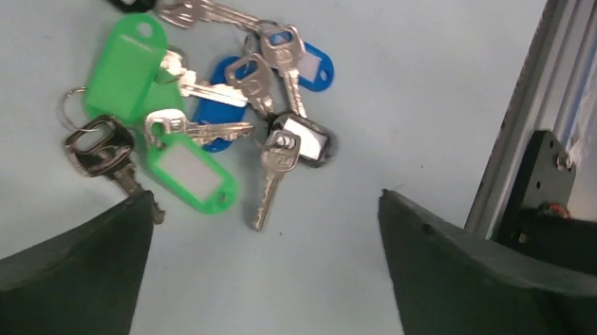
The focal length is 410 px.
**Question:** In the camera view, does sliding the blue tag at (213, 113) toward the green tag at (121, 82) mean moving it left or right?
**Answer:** Left.

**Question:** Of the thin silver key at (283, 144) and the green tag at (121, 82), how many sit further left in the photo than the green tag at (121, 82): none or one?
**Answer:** None.

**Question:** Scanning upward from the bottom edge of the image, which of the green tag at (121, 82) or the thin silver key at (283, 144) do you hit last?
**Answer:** The green tag.

